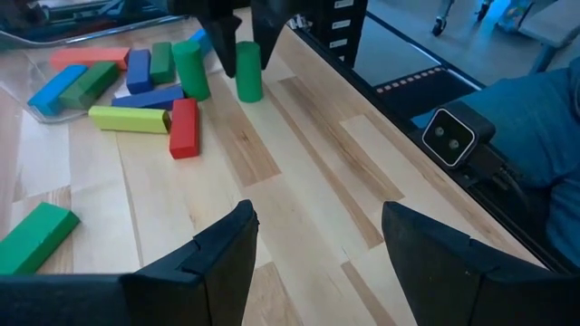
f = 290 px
1. Would the yellow-green bar near (131, 119) survive a crop that discards the left half of the image?
No
2. Which way should the yellow-green bar near (131, 119) be pushed to move it toward the middle of the photo, left or right?
Right
3. Suppose the image is mirrored across its horizontal midline. Is the red bar near (183, 128) then left or right of centre?
Left
4. For someone standing in front of the camera and facing it, is the red bar near (183, 128) to their right or left?
Right
